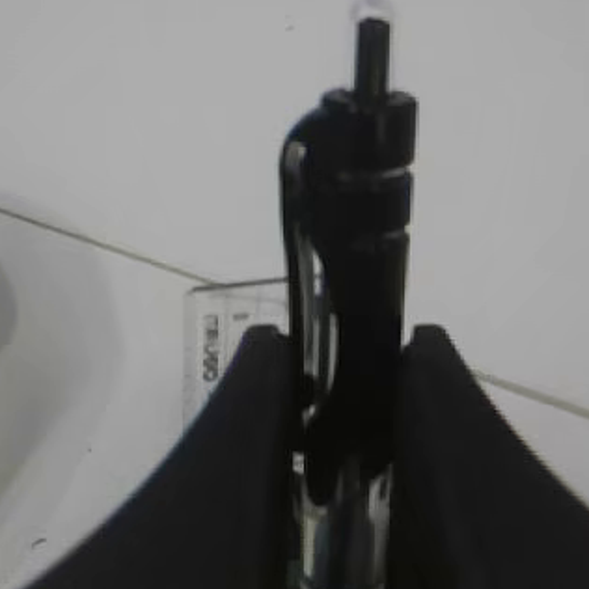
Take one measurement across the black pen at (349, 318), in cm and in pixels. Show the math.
Real span ≈ 1.3 cm
Edges: (291, 315), (401, 322)
Span in pixels = sqrt((401 - 291)^2 + (322 - 315)^2) = 110 px
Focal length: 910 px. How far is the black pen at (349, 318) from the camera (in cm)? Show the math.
Depth = focal length * real span / span in pixels = 910 * 1.3 / 110 = 10.8 cm
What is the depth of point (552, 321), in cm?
32.8
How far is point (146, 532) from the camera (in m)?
0.073
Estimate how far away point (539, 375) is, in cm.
31.1
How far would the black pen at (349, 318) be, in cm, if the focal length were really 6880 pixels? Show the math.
Depth = focal length * real span / span in pixels = 6880 * 1.3 / 110 = 81.3 cm
